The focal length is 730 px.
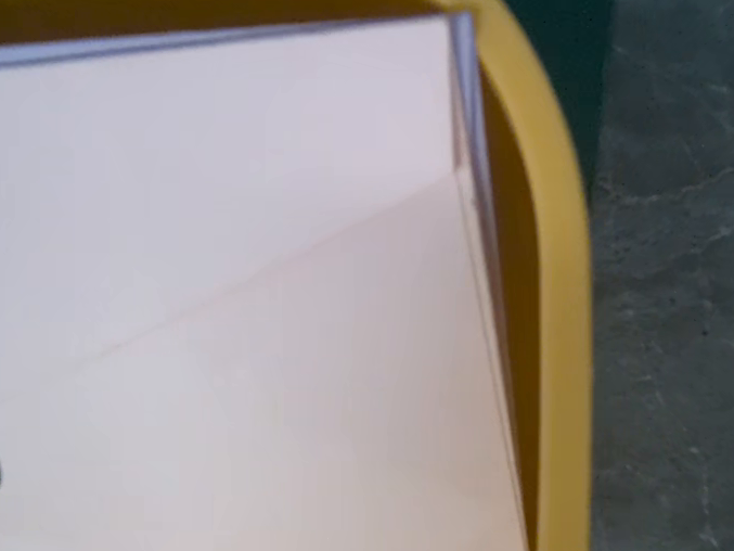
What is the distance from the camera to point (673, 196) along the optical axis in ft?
0.464

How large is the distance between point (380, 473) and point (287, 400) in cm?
1.8

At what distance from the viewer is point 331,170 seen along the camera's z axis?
10.0 centimetres

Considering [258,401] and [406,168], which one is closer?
[406,168]

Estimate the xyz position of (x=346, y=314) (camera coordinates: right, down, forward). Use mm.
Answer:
(-2, 5, 109)

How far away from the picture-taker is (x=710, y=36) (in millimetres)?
142

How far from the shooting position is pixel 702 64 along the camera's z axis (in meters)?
0.142

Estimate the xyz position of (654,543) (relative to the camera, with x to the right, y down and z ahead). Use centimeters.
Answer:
(5.8, 5.1, 13.6)

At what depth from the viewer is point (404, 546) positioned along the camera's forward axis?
0.412 feet

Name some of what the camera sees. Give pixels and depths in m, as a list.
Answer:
- storage box (558,261): 0.081 m

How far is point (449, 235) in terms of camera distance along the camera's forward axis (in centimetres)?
9.8

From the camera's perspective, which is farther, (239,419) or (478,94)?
(239,419)

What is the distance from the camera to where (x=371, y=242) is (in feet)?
0.336

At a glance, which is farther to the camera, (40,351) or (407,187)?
(40,351)

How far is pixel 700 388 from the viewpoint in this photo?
5.34 inches

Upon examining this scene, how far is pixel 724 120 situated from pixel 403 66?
0.084 meters

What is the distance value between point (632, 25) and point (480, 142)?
0.258 ft

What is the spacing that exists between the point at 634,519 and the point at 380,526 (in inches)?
2.11
